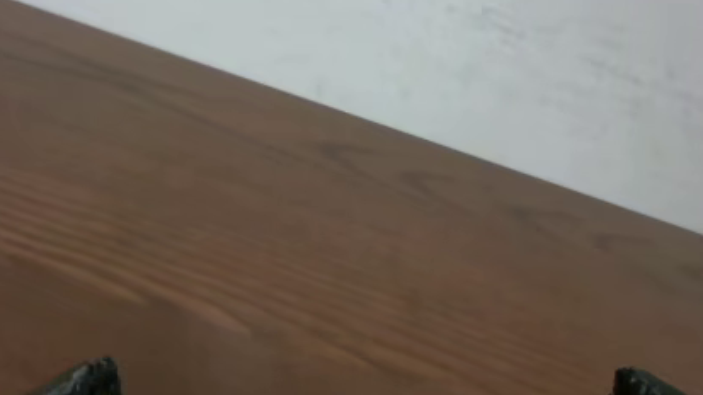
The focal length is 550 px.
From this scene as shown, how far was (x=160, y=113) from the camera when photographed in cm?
48.6

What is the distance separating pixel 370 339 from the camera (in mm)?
339

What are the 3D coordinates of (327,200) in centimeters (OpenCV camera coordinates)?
(-1.9, 0.2, 45.3)

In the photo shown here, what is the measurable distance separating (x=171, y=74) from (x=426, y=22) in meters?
0.26

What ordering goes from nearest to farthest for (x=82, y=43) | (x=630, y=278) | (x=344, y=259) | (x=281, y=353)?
(x=281, y=353), (x=344, y=259), (x=630, y=278), (x=82, y=43)

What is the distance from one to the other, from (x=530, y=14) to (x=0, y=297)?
0.50m

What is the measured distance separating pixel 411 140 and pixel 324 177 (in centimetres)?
15.9

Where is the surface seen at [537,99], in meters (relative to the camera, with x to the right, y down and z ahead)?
(0.200, -0.105, 0.586)

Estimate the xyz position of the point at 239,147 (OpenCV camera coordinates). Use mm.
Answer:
(-96, -43, 480)

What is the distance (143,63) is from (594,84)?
1.515 ft

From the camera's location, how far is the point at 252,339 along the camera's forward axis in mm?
311

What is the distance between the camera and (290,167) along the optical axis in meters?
0.48

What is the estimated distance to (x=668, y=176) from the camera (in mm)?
624

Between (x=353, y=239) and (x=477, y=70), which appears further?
(x=477, y=70)

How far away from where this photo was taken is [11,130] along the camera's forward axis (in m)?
0.40

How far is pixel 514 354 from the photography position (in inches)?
14.48

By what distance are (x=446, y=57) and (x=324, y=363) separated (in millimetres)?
370

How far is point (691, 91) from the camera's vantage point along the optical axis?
1.871 ft

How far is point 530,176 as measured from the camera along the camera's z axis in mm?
629

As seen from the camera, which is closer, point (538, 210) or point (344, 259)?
point (344, 259)

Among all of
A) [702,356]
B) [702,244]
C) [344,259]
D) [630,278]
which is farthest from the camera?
[702,244]

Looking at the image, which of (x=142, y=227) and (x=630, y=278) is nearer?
(x=142, y=227)

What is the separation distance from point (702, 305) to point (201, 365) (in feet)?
1.52
